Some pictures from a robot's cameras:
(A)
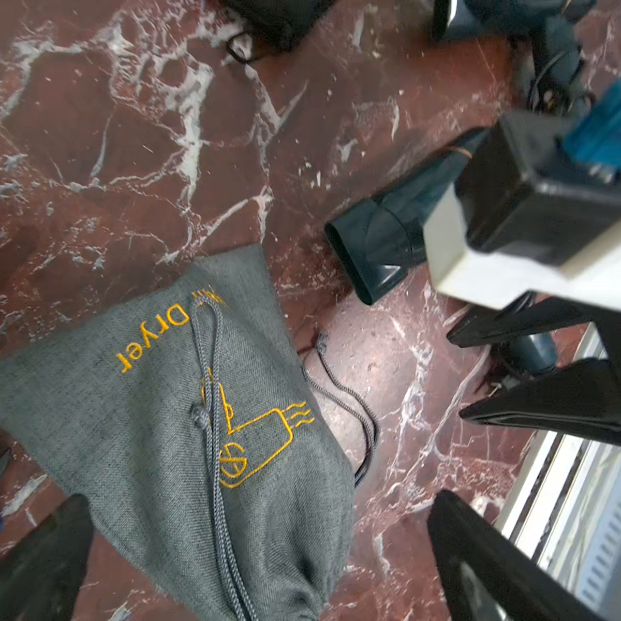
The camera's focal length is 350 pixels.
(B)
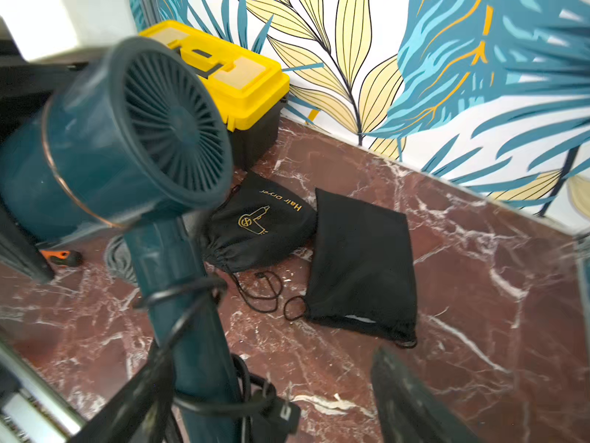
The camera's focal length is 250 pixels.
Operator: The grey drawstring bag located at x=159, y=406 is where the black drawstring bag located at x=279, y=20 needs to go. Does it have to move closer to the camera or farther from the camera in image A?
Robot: Closer.
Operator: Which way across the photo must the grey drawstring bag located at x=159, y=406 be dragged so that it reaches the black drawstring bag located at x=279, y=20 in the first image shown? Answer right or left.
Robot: Right.
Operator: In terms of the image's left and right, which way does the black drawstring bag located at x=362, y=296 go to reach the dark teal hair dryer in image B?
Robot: Left.
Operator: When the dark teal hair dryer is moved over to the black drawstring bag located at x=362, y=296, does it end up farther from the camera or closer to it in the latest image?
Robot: Farther.
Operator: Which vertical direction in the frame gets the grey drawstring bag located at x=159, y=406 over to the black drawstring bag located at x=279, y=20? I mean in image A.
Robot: Up.
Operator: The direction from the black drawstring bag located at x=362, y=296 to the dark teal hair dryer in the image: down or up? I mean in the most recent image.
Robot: Up.
